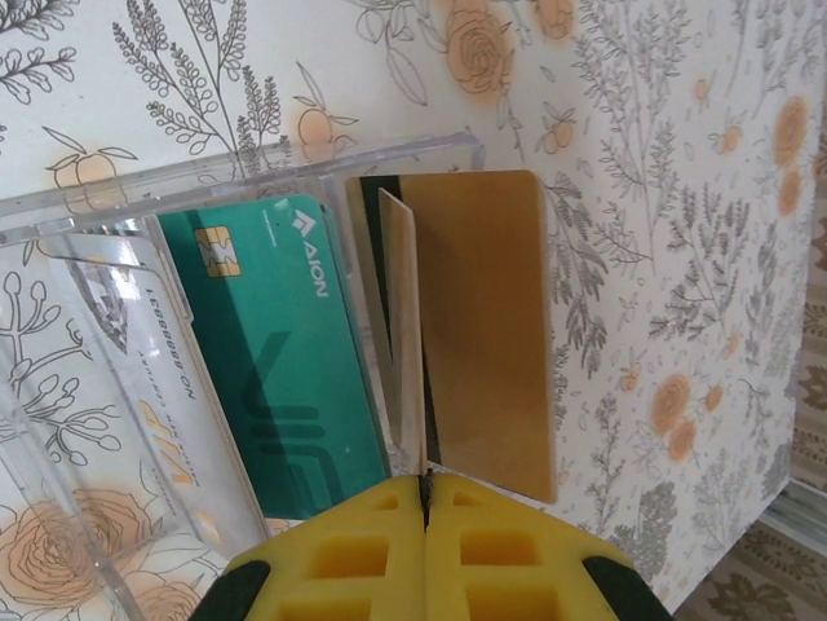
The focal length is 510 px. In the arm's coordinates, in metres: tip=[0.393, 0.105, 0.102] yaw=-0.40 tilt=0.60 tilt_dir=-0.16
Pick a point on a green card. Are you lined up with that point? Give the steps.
Green card: at (278, 362)
Spot straight below the gripper: (346, 429)
Offset right in the image ≈ -0.011 m
Offset up in the image ≈ 0.016 m
Image right, in the arm's axes = (cos(yaw), sin(yaw)) = (cos(-0.40), sin(-0.40)) = (0.921, -0.389)
Image up, in the arm's axes = (-sin(yaw), cos(yaw)) = (0.389, 0.921)
Move = offset right * image right + offset up * image up = -0.011 * (0.921, -0.389) + 0.016 * (0.389, 0.921) = (-0.004, 0.019) m
Goal = tip + move = (0.393, 0.105) + (-0.004, 0.019) = (0.389, 0.124) m
Distance to move = sqrt((-0.004)^2 + 0.019^2) = 0.019 m
Lined up (within 0.02 m)? 0.019 < 0.02, so yes
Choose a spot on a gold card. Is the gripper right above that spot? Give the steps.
Gold card: at (485, 324)
Spot straight below the gripper: (346, 429)
Offset right in the image ≈ 0.033 m
Offset up in the image ≈ 0.023 m
Image right, in the arm's axes = (cos(yaw), sin(yaw)) = (cos(-0.40), sin(-0.40)) = (0.921, -0.389)
Image up, in the arm's axes = (-sin(yaw), cos(yaw)) = (0.389, 0.921)
Move = offset right * image right + offset up * image up = 0.033 * (0.921, -0.389) + 0.023 * (0.389, 0.921) = (0.039, 0.008) m
Goal = tip + move = (0.393, 0.105) + (0.039, 0.008) = (0.432, 0.113) m
Distance to move = sqrt(0.039^2 + 0.008^2) = 0.040 m
Lined up (within 0.02 m)? 0.040 >= 0.02, so no
